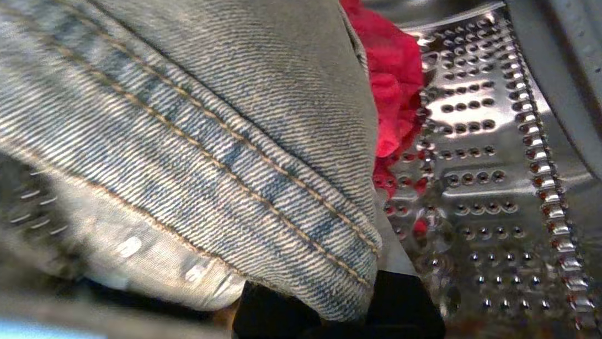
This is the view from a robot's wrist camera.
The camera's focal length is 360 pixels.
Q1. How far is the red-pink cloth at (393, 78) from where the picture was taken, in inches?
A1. 9.8 in

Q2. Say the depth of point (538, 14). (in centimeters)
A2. 28.0 cm

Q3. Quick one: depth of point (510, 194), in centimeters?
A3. 25.6 cm

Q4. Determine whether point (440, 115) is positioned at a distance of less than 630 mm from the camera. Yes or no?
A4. yes

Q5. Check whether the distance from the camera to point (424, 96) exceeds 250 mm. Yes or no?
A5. yes

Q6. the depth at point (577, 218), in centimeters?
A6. 23.1 cm

